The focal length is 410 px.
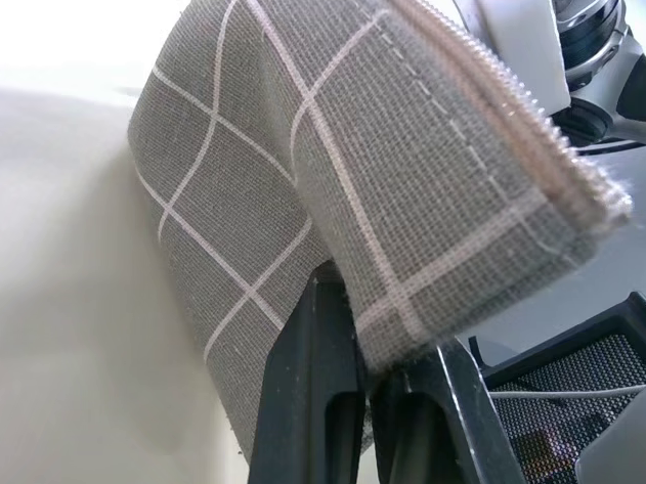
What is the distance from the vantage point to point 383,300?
0.061 meters

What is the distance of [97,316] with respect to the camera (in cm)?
13.0

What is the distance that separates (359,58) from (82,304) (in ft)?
0.379

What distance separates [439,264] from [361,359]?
18 mm

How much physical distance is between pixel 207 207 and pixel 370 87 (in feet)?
0.218

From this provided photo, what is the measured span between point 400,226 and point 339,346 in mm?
20

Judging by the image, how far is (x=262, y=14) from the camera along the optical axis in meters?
0.090

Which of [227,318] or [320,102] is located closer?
[320,102]

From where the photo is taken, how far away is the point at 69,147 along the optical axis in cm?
16.0

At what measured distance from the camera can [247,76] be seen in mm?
100

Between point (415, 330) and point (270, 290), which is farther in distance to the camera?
point (270, 290)

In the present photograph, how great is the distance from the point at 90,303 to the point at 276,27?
0.104 metres

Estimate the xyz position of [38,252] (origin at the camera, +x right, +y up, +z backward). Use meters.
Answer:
(-0.094, -0.003, -0.131)

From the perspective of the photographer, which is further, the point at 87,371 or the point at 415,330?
the point at 87,371

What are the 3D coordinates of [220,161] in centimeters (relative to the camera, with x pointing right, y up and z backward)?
(-2.9, 2.3, -11.5)

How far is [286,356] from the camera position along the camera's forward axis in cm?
6.1

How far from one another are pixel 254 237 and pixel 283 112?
0.035 m

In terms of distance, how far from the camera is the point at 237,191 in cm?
11.2

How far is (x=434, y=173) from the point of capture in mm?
61

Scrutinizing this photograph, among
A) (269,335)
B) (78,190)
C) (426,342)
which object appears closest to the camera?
(426,342)

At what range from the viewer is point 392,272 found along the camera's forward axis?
6.1 centimetres

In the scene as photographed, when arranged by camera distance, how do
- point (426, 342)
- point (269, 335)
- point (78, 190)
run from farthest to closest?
1. point (78, 190)
2. point (269, 335)
3. point (426, 342)

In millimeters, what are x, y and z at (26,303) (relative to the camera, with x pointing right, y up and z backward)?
(-90, -19, -122)
